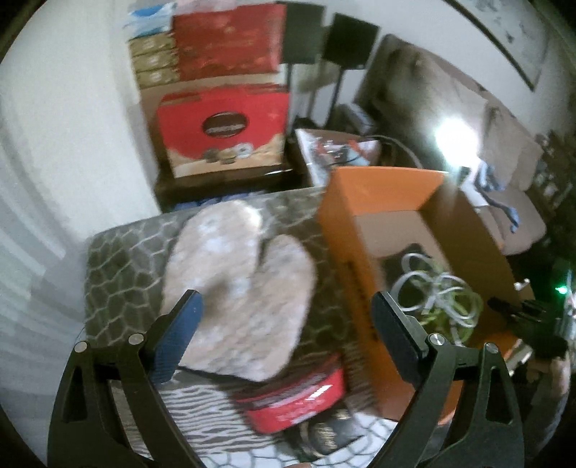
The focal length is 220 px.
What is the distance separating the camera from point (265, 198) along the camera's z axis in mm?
334

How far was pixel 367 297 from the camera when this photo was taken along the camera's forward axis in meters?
0.202

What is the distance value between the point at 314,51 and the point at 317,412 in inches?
32.17

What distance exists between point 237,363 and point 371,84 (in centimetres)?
116.2

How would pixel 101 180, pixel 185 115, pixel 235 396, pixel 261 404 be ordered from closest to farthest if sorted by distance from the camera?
1. pixel 261 404
2. pixel 235 396
3. pixel 101 180
4. pixel 185 115

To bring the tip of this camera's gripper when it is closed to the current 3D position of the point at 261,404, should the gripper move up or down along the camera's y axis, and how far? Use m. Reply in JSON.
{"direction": "down", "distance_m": 0.108}

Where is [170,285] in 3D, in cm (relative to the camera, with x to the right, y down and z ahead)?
(-12.8, 5.9, 21.7)

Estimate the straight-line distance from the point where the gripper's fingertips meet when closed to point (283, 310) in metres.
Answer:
0.094

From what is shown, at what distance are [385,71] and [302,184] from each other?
0.735m

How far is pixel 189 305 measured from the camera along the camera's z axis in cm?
9.4

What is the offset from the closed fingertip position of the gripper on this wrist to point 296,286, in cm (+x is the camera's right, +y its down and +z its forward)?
(1.0, 2.1, 9.2)

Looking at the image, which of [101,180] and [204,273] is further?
[101,180]

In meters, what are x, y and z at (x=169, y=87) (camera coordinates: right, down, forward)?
(-0.307, -0.382, 0.435)

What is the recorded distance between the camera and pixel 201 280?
0.228 metres

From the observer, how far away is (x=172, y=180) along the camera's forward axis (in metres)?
0.586

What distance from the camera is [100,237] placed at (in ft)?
0.853

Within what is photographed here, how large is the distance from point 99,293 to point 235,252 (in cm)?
20.9

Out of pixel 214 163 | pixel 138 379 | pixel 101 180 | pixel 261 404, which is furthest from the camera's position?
pixel 214 163

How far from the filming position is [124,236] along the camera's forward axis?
0.880 feet

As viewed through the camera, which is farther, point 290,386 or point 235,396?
point 235,396

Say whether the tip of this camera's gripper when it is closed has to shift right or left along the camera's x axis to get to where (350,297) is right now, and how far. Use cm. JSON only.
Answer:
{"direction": "right", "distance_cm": 7.6}

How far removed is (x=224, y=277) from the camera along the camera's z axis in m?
0.236

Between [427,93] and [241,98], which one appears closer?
[241,98]

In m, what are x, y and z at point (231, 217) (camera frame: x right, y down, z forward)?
(-0.067, -0.018, 0.266)

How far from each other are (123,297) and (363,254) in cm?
29.0

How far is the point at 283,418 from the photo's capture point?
14.1cm

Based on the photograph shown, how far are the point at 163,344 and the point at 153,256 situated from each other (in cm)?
23.4
